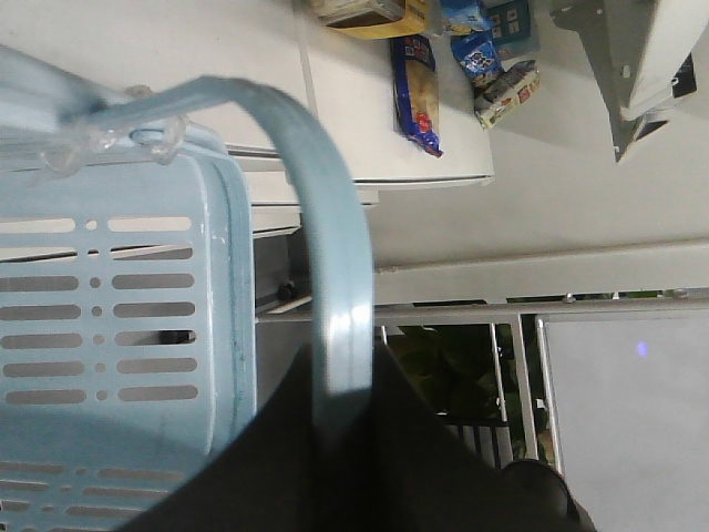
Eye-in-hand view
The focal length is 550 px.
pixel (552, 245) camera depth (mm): 1351
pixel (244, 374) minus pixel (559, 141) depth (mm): -984
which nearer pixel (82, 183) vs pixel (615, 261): pixel (82, 183)
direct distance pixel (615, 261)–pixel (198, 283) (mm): 1206
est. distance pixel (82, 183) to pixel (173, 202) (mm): 47
